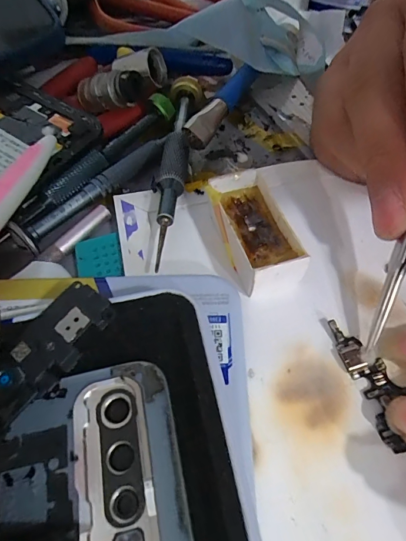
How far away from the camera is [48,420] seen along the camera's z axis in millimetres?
91

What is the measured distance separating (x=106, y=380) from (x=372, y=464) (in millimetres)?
78

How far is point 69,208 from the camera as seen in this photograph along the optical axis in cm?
15.3

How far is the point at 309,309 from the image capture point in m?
0.12

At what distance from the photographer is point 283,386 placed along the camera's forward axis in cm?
11.0

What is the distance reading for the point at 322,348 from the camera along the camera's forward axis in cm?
11.8

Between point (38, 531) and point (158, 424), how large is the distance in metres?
0.03

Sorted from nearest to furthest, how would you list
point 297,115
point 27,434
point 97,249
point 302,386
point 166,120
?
point 27,434 < point 302,386 < point 97,249 < point 166,120 < point 297,115

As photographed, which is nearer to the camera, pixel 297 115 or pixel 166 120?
pixel 166 120

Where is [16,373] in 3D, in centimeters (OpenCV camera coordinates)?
(-4.8, 2.6, 9.0)

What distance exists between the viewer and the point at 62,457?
8.7 cm

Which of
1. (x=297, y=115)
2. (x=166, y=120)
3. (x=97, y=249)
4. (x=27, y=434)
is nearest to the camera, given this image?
(x=27, y=434)

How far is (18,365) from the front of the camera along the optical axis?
9.0 cm

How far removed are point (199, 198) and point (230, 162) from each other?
0.04 m

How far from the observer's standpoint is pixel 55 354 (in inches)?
3.58

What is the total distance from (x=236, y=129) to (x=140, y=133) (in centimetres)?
5.2

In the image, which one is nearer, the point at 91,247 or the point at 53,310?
the point at 53,310

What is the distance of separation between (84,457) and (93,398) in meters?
0.01

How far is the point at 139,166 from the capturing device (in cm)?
17.2

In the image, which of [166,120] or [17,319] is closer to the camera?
[17,319]

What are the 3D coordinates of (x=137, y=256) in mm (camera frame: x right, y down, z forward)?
(-26, -5, 138)

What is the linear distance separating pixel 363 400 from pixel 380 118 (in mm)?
91

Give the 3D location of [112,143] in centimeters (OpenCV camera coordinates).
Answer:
(-4.5, -6.3, 17.3)
